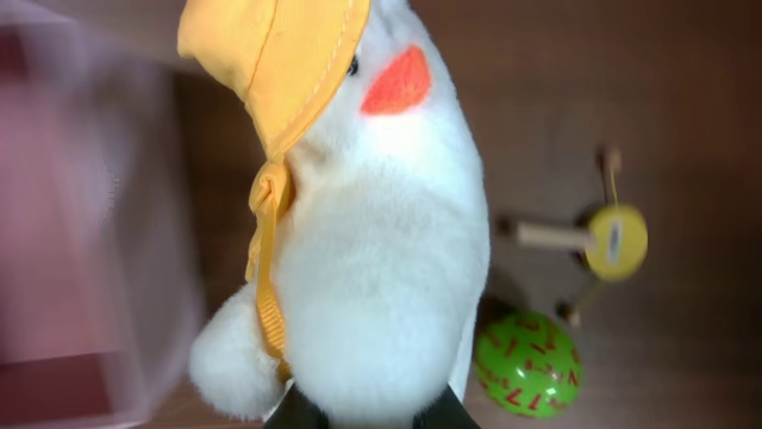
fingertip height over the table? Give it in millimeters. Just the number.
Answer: 176
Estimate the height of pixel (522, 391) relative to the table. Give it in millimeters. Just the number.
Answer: 64
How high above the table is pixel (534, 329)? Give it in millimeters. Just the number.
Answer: 50
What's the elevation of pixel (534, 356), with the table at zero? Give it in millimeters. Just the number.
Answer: 61
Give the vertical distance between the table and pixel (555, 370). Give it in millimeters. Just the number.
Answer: 66
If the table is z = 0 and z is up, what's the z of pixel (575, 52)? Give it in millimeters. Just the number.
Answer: 0
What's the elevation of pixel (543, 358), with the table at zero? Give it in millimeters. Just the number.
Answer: 62
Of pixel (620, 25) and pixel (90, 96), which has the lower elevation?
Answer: pixel (620, 25)
